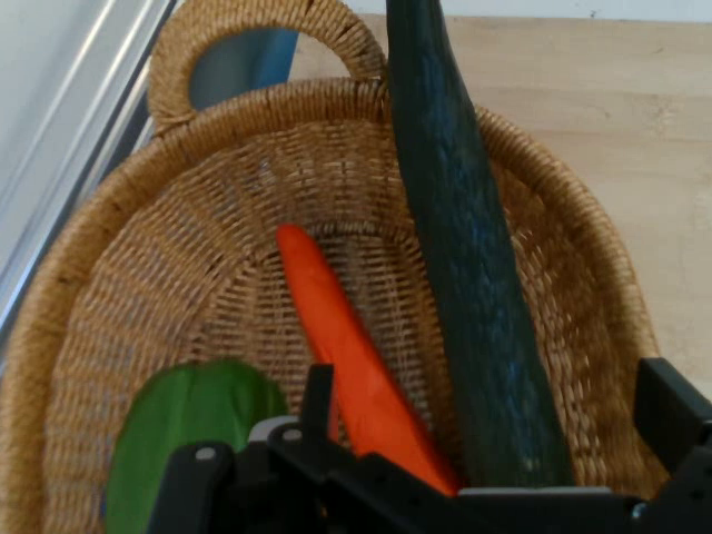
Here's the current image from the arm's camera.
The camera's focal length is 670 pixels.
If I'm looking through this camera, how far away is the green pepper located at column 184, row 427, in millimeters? 274 mm
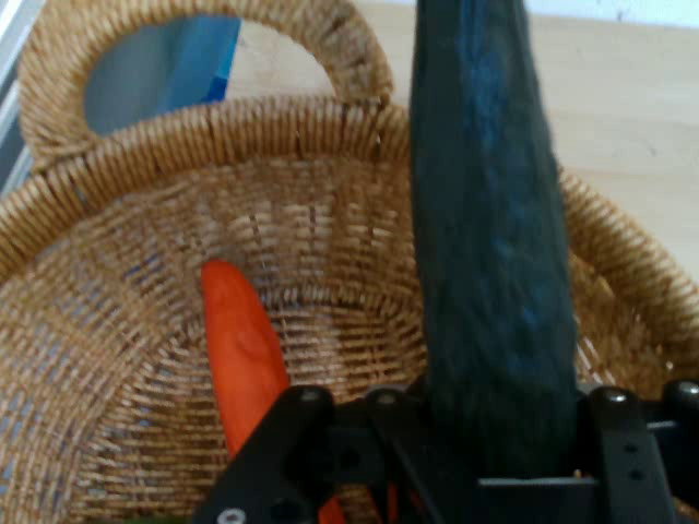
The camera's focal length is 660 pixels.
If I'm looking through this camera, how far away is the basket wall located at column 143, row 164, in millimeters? 213 mm
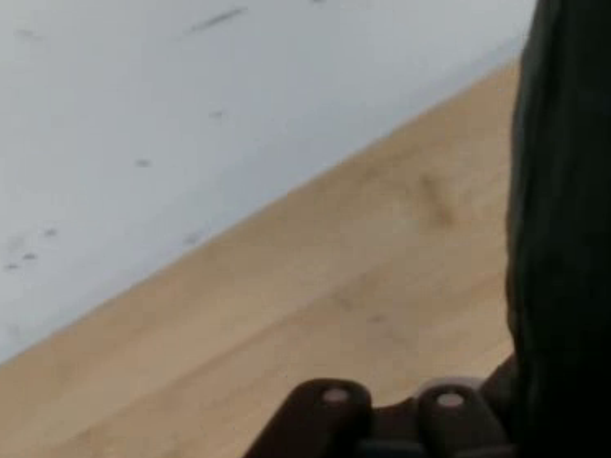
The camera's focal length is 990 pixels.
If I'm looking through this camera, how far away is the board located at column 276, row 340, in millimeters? 402 mm
